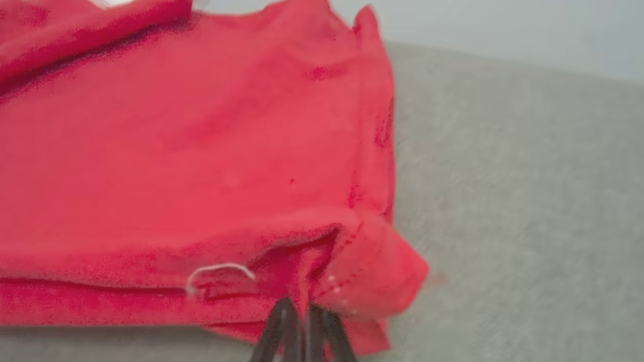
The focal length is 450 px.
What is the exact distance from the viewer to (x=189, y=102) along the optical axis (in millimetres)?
249

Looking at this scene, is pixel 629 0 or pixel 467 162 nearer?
pixel 467 162

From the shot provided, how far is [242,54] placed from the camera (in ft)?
0.955

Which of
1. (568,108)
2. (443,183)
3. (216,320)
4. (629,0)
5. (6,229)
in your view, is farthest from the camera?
(629,0)

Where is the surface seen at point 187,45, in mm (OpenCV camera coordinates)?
(-87, -86, 304)

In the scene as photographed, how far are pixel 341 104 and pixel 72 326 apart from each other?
0.167m

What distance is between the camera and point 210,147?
21.9 cm

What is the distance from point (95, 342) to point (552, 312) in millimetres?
161

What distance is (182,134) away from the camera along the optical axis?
0.226 metres

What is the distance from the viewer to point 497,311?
15.4 centimetres

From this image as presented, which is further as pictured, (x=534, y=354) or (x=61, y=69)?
(x=61, y=69)

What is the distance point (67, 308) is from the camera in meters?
0.143

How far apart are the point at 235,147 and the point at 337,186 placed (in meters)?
0.057

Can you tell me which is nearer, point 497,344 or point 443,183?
point 497,344

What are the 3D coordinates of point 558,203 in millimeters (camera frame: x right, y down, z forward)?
(104, 10, 201)

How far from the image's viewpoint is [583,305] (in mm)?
158

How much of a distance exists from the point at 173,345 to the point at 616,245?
0.581 ft

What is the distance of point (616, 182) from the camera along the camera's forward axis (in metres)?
0.215

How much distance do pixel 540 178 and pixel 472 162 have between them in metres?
0.031

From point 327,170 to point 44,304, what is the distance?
12.4 cm

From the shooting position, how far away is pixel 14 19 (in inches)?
11.77

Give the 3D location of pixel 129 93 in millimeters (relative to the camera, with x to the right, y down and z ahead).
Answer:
(-108, -49, 258)

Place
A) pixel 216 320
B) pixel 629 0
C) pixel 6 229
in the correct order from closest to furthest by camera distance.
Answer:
pixel 216 320, pixel 6 229, pixel 629 0
